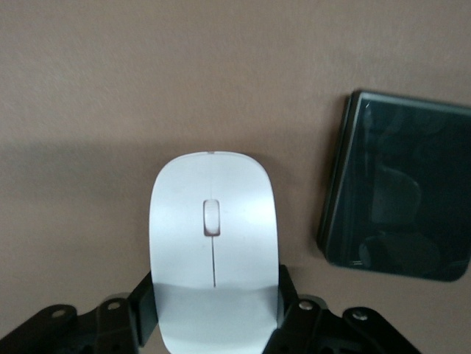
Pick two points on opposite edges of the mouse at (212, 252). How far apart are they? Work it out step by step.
Physical size ~ 5.8 cm
Opposite edges: (150, 252), (277, 252)
Size in pixels = 277 - 150 = 127 px
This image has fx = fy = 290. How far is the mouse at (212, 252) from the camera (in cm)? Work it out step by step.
Distance from the camera = focal length * physical size / size in pixels = 290 * 5.8 / 127 = 13.2 cm
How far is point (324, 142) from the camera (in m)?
0.142
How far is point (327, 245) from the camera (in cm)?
14.2
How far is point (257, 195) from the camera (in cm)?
13.1
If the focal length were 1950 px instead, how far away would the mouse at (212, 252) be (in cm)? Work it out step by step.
Distance from the camera = focal length * physical size / size in pixels = 1950 * 5.8 / 127 = 89.1 cm
